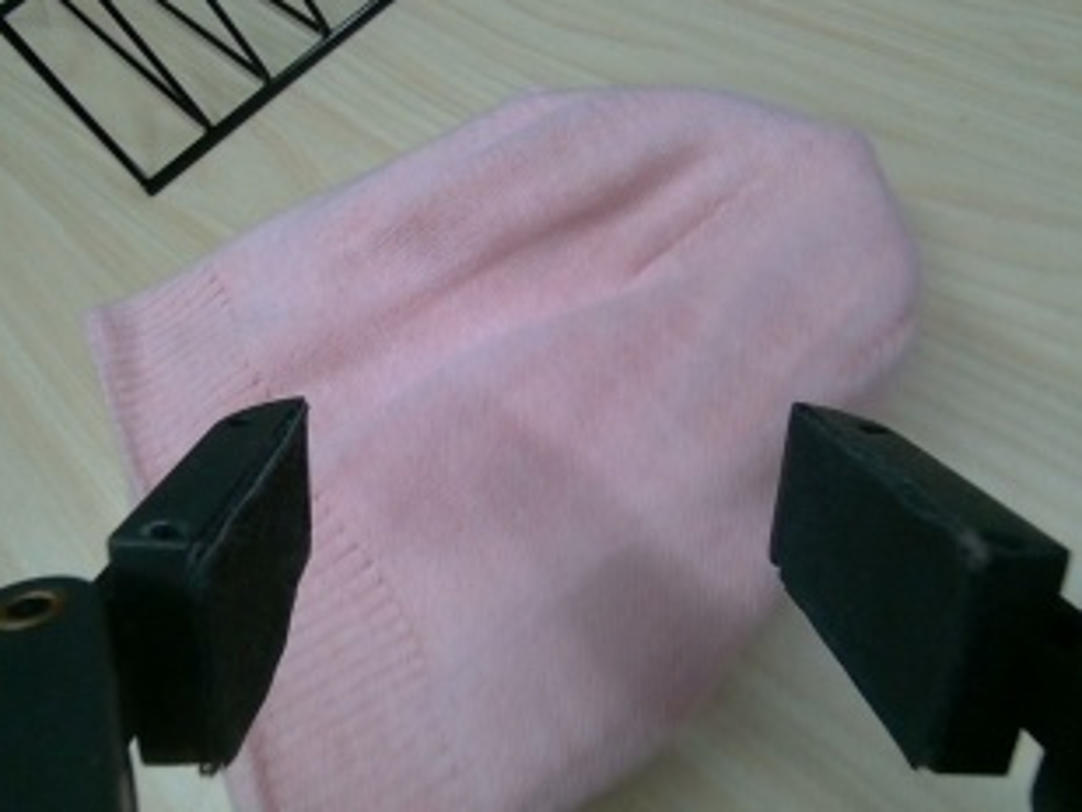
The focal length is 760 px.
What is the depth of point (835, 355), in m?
0.165
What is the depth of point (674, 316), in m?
0.177
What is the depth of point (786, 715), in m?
0.166
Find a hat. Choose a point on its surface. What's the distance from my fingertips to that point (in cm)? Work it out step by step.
Where the fingertips would meet: pixel (527, 450), depth ≈ 11.2 cm
Hat: pixel (551, 407), depth ≈ 17.6 cm
Forward = object depth − fingertip depth = 17.6 − 11.2 = 6.4 cm
Right of the fingertips ≈ 1.1 cm
Down from the fingertips ≈ -0.5 cm
Total distance = √(forward² + right² + down²) = √(6.4² + 1.1² + (-0.5)²) = 6.5 cm
